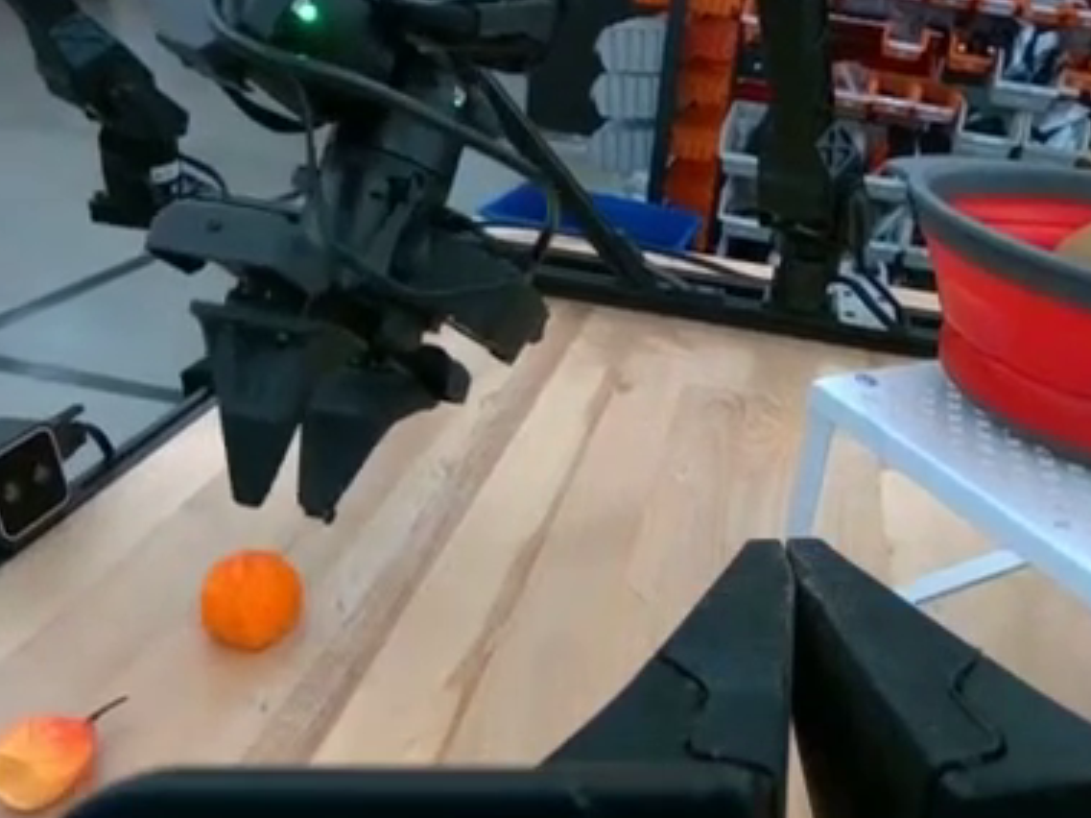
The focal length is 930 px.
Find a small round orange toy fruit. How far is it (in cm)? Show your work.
Location: (254, 583)
Edges: (251, 551), (251, 649)
Span in pixels = 649 - 551 = 98 px
True span ~ 4.2 cm
Distance from the camera = focal length * true span / span in pixels = 930 * 4.2 / 98 = 39.9 cm
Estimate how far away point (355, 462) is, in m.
0.419
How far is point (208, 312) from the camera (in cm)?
35.3
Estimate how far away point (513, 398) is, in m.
0.632
